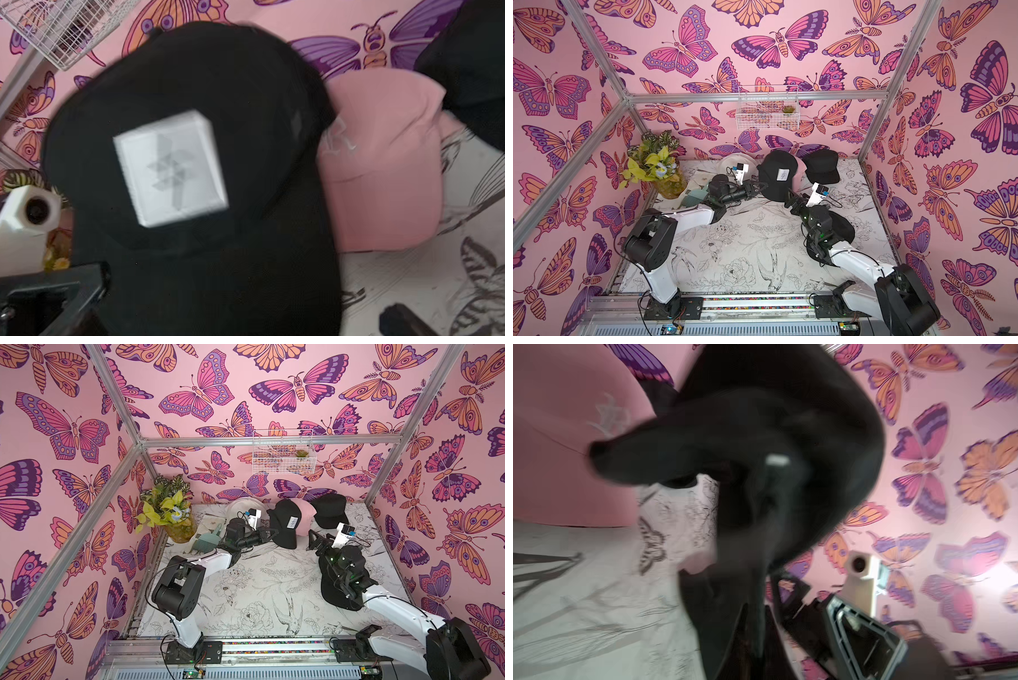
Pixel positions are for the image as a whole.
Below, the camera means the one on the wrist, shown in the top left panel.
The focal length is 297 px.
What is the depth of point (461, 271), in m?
0.254
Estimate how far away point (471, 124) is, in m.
0.328
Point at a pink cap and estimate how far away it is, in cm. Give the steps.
Location: (385, 169)
Edge pixels: (376, 250), (399, 68)
Size in pixels = sqrt((399 - 376)^2 + (250 - 68)^2) = 183 px
Real size: about 18.3 cm
Distance = focal length * real size / size in pixels = 297 * 18.3 / 183 = 29.7 cm
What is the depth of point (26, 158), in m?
0.757
